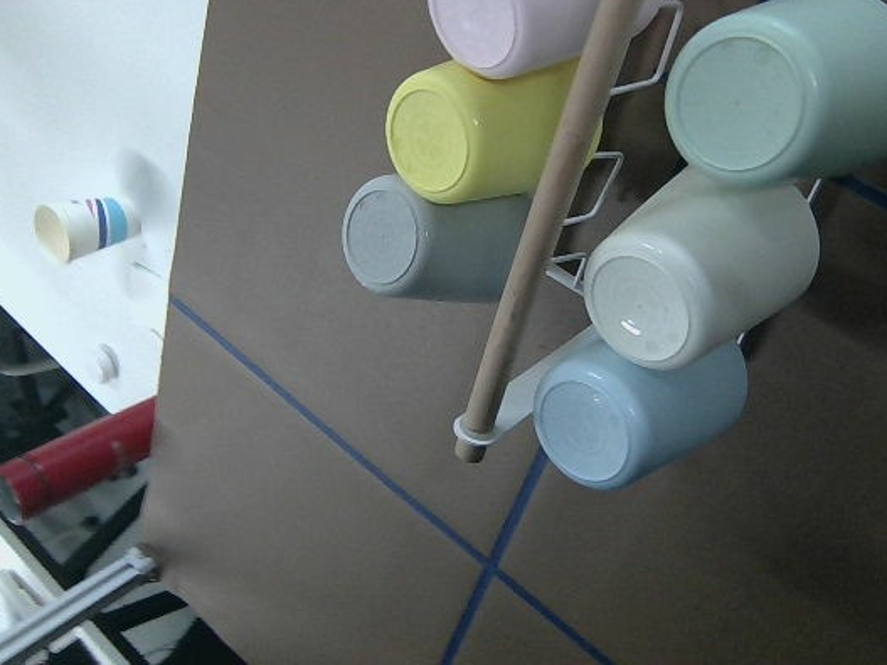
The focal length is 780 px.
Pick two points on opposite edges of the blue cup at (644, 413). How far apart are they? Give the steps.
Actual size ~ 9.5 cm
Edges: (533, 406), (735, 420)
Size in pixels = sqrt((735 - 533)**2 + (420 - 406)**2) = 202 px
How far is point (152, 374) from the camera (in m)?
1.022
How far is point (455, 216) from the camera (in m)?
0.360
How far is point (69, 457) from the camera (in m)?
0.834
